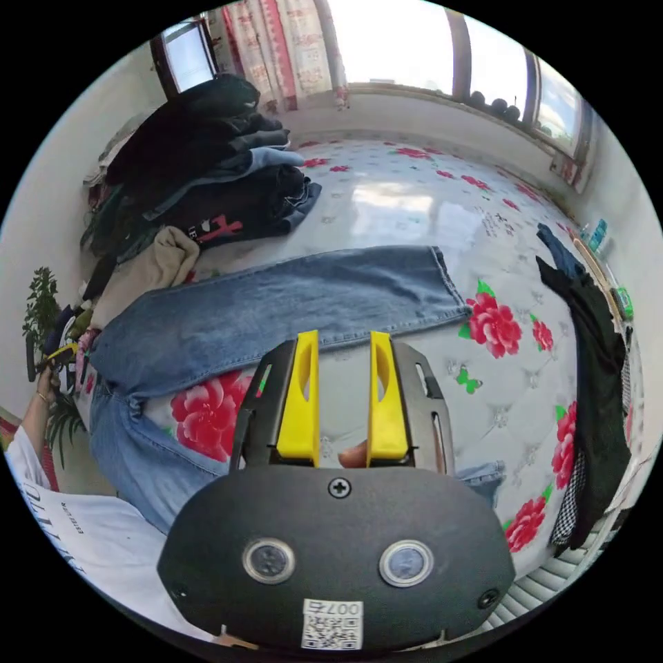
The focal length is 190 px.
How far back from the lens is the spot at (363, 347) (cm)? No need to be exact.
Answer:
I'd estimate 34 centimeters.
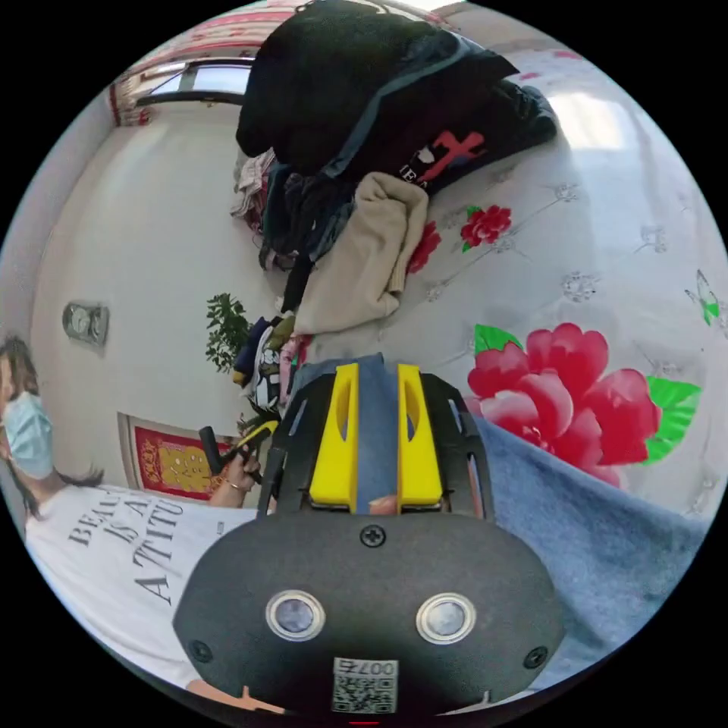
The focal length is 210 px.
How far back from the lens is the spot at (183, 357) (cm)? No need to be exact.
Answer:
I'd estimate 115 centimeters.
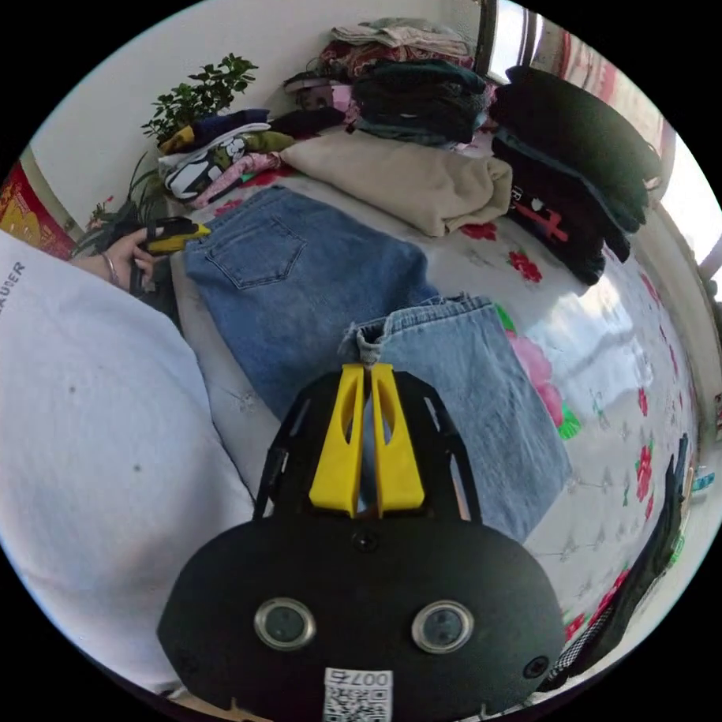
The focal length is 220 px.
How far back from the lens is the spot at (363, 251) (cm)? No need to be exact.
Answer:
I'd estimate 36 centimeters.
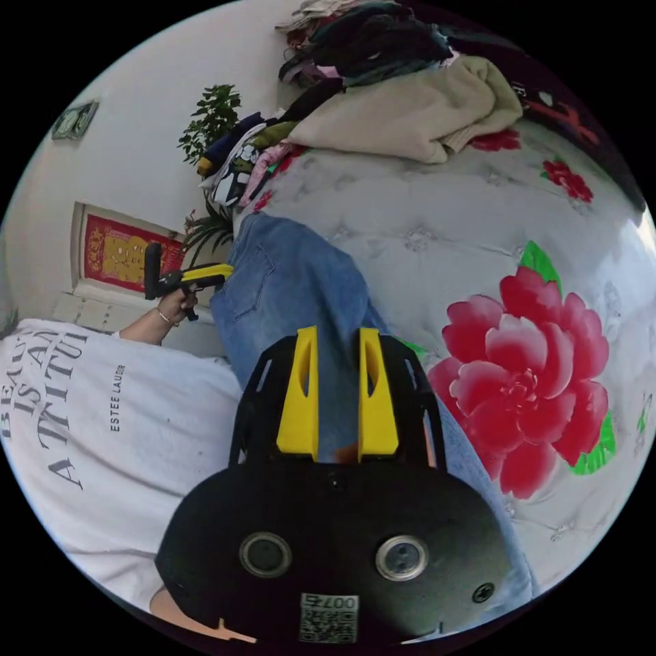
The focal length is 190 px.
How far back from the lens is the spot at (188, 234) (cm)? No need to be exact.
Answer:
I'd estimate 108 centimeters.
